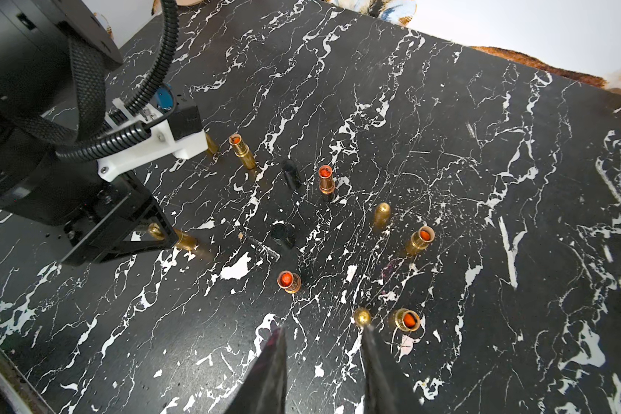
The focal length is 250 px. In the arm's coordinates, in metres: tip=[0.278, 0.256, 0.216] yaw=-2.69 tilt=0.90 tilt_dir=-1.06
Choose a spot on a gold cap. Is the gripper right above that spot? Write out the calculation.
Gold cap: pixel (362, 316)
Spot straight below the gripper: (339, 327)
Error right in the picture ≈ 0.024 m
Error up in the picture ≈ 0.010 m
Picture right, in the arm's axes = (cos(yaw), sin(yaw)) = (cos(-2.69), sin(-2.69)) = (-0.900, -0.436)
Picture up, in the arm's axes = (-sin(yaw), cos(yaw)) = (0.436, -0.900)
Move = error right · picture right + error up · picture up = 0.024 · (-0.900, -0.436) + 0.010 · (0.436, -0.900) = (-0.017, -0.019) m
Target = tip + move = (0.278, 0.256) + (-0.017, -0.019) = (0.261, 0.237) m
Length of the move = √((-0.017)² + (-0.019)²) = 0.025 m
Lined up (within 0.02 m)? 0.025 ≥ 0.02, so no
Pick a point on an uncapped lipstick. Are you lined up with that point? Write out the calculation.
Uncapped lipstick: pixel (406, 320)
Spot straight below the gripper: (339, 327)
Error right in the picture ≈ 0.063 m
Error up in the picture ≈ 0.007 m
Picture right, in the arm's axes = (cos(yaw), sin(yaw)) = (cos(-2.69), sin(-2.69)) = (-0.900, -0.436)
Picture up, in the arm's axes = (-sin(yaw), cos(yaw)) = (0.436, -0.900)
Move = error right · picture right + error up · picture up = 0.063 · (-0.900, -0.436) + 0.007 · (0.436, -0.900) = (-0.054, -0.034) m
Target = tip + move = (0.278, 0.256) + (-0.054, -0.034) = (0.224, 0.222) m
Length of the move = √((-0.054)² + (-0.034)²) = 0.064 m
Lined up (within 0.02 m)? 0.064 ≥ 0.02, so no
